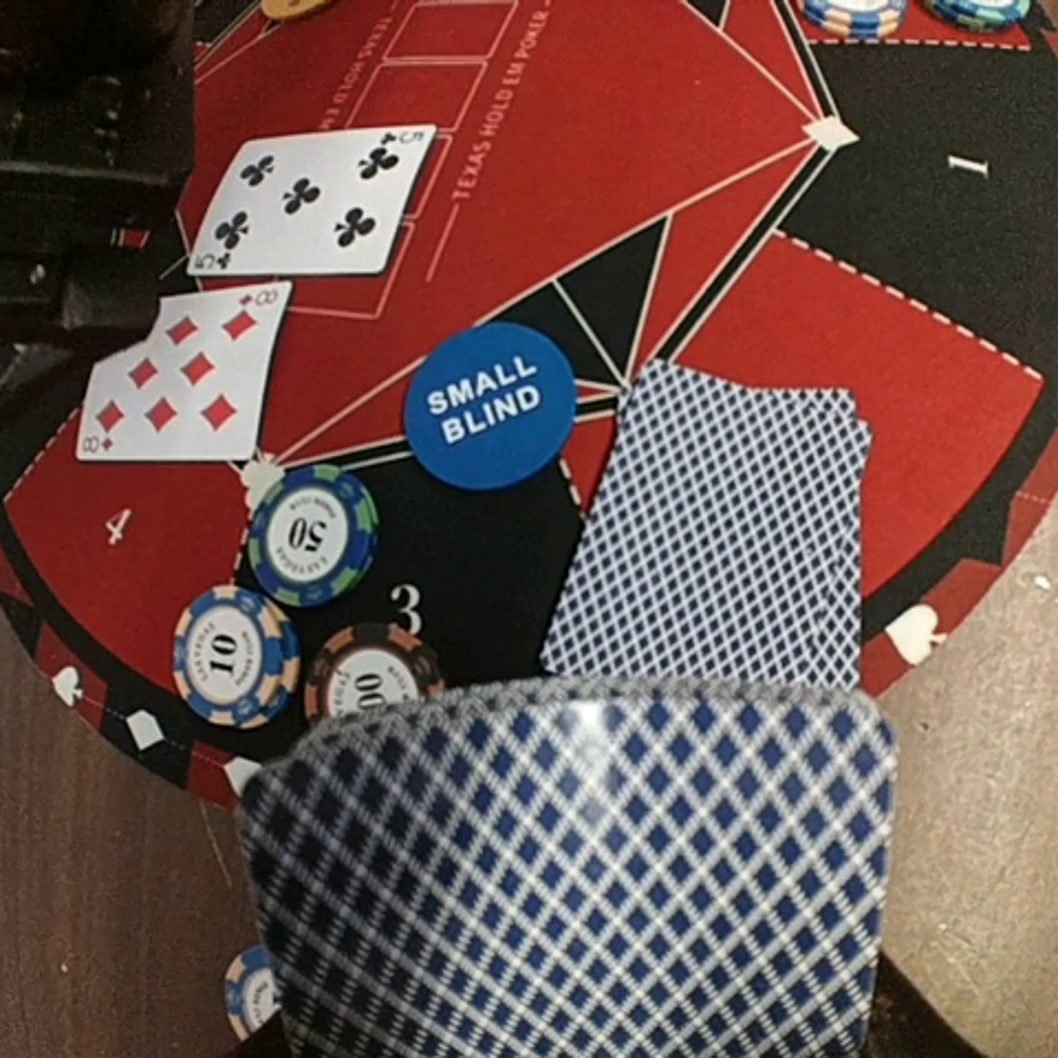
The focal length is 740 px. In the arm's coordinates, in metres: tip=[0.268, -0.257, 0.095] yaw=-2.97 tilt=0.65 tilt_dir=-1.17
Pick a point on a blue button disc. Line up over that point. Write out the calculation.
Blue button disc: at (488, 413)
Spot straight below the gripper: (607, 936)
Error right in the picture: about -0.046 m
Error up in the picture: about 0.108 m
Picture right, in the arm's axes = (cos(yaw), sin(yaw)) = (cos(-2.97), sin(-2.97)) = (-0.985, -0.171)
Picture up, in the arm's axes = (-sin(yaw), cos(yaw)) = (0.171, -0.985)
Move = error right * picture right + error up * picture up = -0.046 * (-0.985, -0.171) + 0.108 * (0.171, -0.985) = (0.064, -0.099) m
Target = tip + move = (0.268, -0.257) + (0.064, -0.099) = (0.332, -0.356) m
Length of the move = sqrt(0.064^2 + (-0.099)^2) = 0.118 m
Lined up already (within 0.02 m)? 0.118 >= 0.02, so no
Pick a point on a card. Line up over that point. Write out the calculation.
Card: at (179, 397)
Spot straight below the gripper: (607, 936)
Error right in the picture: about -0.157 m
Error up in the picture: about 0.126 m
Picture right, in the arm's axes = (cos(yaw), sin(yaw)) = (cos(-2.97), sin(-2.97)) = (-0.985, -0.171)
Picture up, in the arm's axes = (-sin(yaw), cos(yaw)) = (0.171, -0.985)
Move = error right * picture right + error up * picture up = -0.157 * (-0.985, -0.171) + 0.126 * (0.171, -0.985) = (0.176, -0.097) m
Target = tip + move = (0.268, -0.257) + (0.176, -0.097) = (0.444, -0.354) m
Length of the move = sqrt(0.176^2 + (-0.097)^2) = 0.201 m
Lined up already (within 0.02 m)? 0.201 >= 0.02, so no
